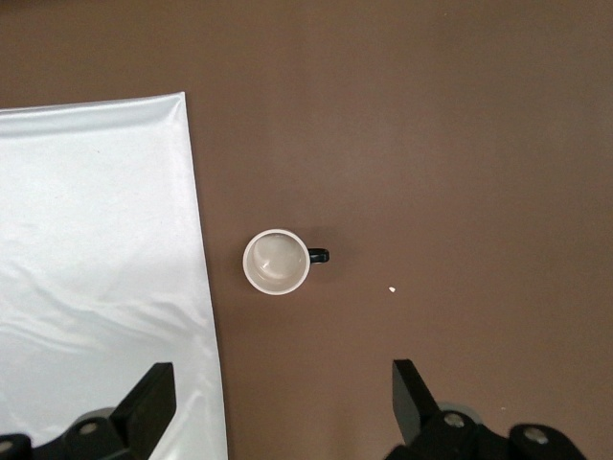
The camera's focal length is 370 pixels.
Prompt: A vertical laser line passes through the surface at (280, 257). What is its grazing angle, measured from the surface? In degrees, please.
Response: 88

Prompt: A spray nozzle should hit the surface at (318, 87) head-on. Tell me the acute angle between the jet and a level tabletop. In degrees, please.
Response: 90

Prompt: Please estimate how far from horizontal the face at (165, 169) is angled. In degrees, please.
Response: 1

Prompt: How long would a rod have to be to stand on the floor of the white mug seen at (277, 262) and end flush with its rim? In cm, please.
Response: 8.7

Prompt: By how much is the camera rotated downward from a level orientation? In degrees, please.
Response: 85

